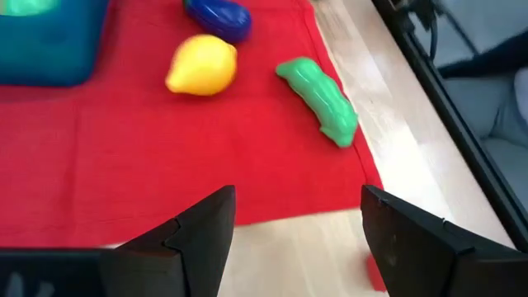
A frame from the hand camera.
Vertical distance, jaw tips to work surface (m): 0.07
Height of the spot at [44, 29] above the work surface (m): 0.05
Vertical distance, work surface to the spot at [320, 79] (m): 0.02
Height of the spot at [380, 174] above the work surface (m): 0.00
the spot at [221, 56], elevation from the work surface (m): 0.03
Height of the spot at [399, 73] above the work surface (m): 0.00
